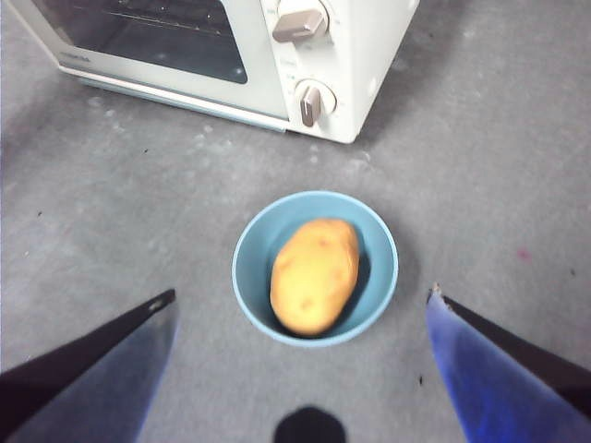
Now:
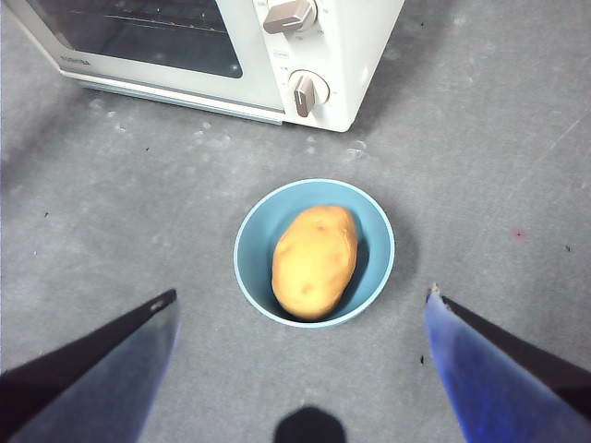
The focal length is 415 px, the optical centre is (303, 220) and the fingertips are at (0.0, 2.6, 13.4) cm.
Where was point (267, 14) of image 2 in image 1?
[276, 22]
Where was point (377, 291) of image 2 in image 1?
[377, 309]
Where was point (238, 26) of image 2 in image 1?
[246, 32]
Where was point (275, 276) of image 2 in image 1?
[274, 290]
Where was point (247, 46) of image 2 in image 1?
[254, 53]
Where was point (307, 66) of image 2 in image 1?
[314, 76]
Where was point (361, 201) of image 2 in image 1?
[364, 215]
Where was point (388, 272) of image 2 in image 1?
[390, 290]
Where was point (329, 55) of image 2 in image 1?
[338, 66]
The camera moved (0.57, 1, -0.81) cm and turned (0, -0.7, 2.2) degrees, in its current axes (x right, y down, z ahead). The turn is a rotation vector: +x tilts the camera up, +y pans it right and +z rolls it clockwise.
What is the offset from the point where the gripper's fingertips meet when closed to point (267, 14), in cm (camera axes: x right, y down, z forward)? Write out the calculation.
In image 1: (276, 22)
Lens distortion: small
Without the rotation = (276, 22) rotated by (0, 0.7, -2.2) degrees = (274, 23)
Parallax in y = 23 - 14 = 9 px, too small to triangulate
Depth by eye ≈ 29.7 cm
Right of the camera ≈ -2.5 cm
Down from the camera ≈ -14.6 cm
From the fingertips = (right, down, depth) - fingertips = (-2.5, -14.6, 29.7) - (0.0, 2.6, 13.4) = (-2.5, -17.2, 16.3) cm
Between the fingers? no
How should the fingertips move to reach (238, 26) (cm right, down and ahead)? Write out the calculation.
In image 1: (246, 32)
Lens distortion: small
Without the rotation = (246, 32) rotated by (0, 0.7, -2.2) degrees = (244, 35)
Parallax in y = 35 - 26 = 9 px, too small to triangulate
Depth by eye ≈ 32.4 cm
Right of the camera ≈ -5.0 cm
Down from the camera ≈ -15.0 cm
From the fingertips = (right, down, depth) - fingertips = (-5.0, -15.0, 32.4) - (0.0, 2.6, 13.4) = (-5.0, -17.6, 19.0) cm
Between the fingers? no
